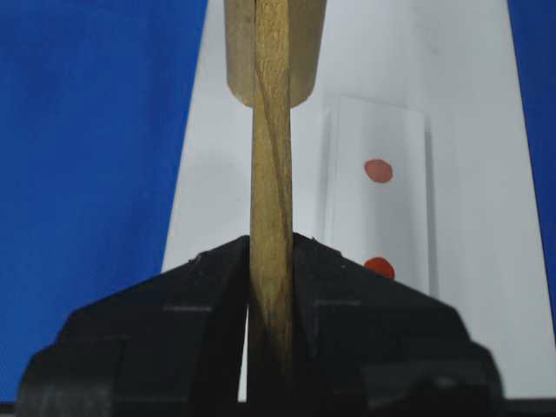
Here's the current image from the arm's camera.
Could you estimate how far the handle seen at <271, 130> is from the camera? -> Estimated at 131 mm.
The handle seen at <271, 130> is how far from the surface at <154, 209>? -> Approximately 177 mm.
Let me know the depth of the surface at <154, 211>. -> Around 296 mm.
